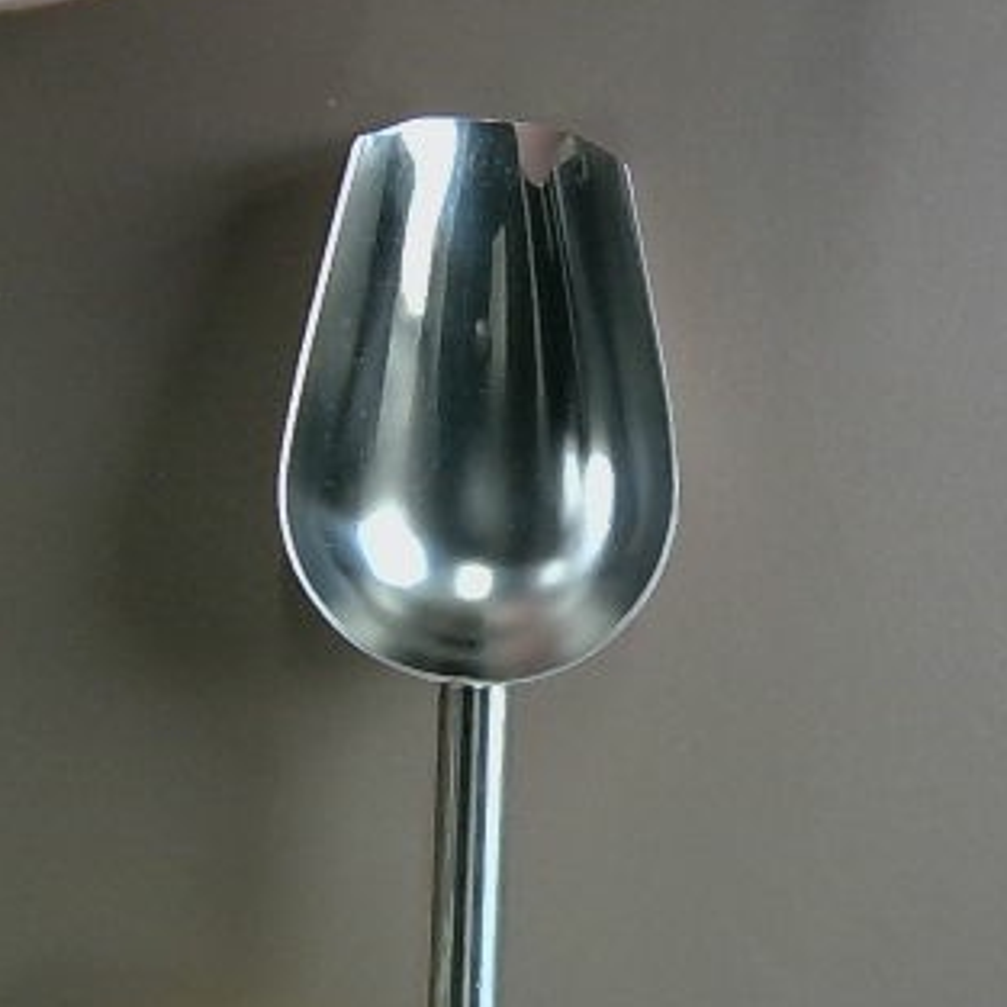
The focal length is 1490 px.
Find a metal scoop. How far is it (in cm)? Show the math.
Location: (477, 455)
Edge pixels: (307, 591), (648, 591)
Span in pixels = 648 - 307 = 341 px
Physical span ≈ 8.3 cm
Depth = focal length * physical span / span in pixels = 1490 * 8.3 / 341 = 36.3 cm
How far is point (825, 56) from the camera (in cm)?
40.6
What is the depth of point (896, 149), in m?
0.412
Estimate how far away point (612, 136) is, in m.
0.401
